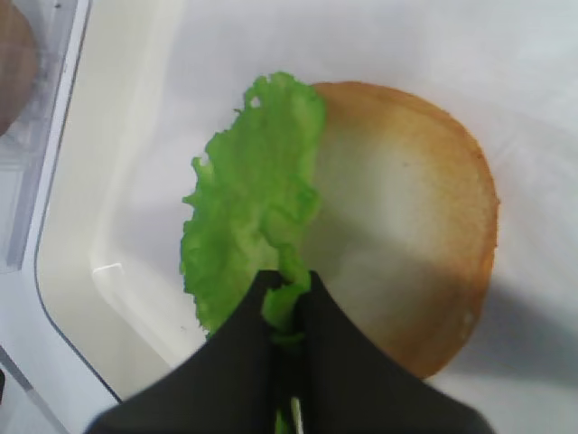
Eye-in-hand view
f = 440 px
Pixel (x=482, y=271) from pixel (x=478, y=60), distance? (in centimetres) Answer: Approx. 5.9 cm
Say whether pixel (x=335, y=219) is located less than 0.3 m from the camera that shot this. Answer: Yes
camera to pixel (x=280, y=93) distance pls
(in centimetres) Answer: Approx. 13.1 cm
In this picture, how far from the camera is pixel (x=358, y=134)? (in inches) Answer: Approx. 5.1 in
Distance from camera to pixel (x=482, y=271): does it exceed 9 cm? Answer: Yes
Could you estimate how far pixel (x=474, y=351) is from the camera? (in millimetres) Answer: Approx. 136 mm
